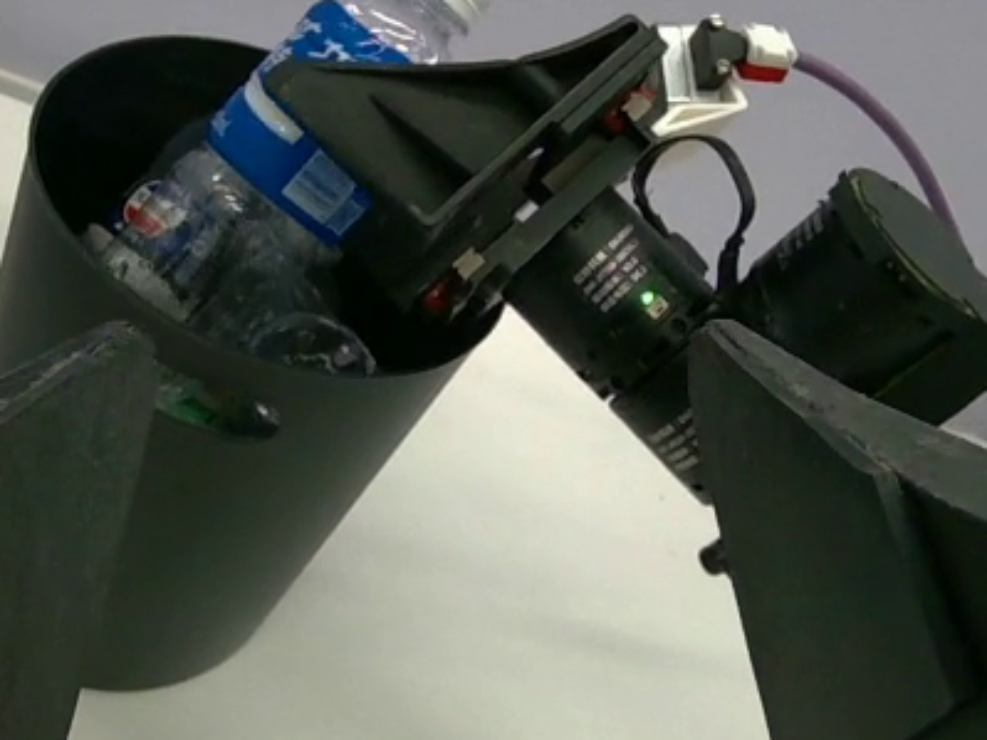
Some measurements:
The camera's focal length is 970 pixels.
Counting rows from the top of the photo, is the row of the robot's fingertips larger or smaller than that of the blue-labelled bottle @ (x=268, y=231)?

The row number is larger for the robot's fingertips.

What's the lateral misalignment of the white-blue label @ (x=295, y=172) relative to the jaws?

5 centimetres to the left.

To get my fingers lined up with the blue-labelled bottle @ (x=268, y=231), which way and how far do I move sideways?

Something like 7 centimetres to the left.

